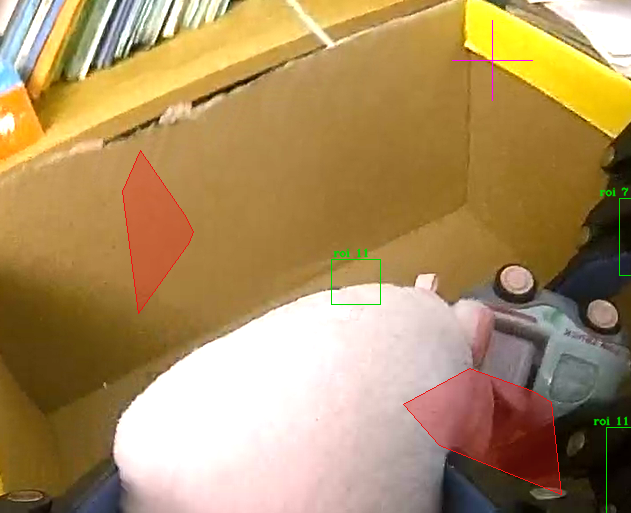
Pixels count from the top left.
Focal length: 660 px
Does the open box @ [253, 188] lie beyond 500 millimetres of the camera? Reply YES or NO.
NO

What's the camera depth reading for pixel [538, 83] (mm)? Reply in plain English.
From the lens, pixel [538, 83] is about 251 millimetres away.

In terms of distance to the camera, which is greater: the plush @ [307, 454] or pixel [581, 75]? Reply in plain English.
Of the two, the plush @ [307, 454] and pixel [581, 75], the farther is pixel [581, 75].

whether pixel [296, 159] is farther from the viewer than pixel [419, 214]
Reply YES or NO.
NO

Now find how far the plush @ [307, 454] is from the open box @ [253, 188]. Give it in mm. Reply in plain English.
The direct distance between the open box @ [253, 188] and the plush @ [307, 454] works out to 165 millimetres.

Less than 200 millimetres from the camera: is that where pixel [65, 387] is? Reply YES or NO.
NO

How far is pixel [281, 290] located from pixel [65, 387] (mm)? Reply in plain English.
The direct distance between pixel [281, 290] and pixel [65, 387] works out to 109 millimetres.

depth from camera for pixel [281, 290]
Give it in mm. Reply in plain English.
From the viewpoint of this photo, pixel [281, 290] is 312 millimetres away.

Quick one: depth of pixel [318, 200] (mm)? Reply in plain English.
Pixel [318, 200] sits 289 millimetres from the camera.

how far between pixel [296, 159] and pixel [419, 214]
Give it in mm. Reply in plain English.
The Euclidean distance from pixel [296, 159] to pixel [419, 214] measures 89 millimetres.

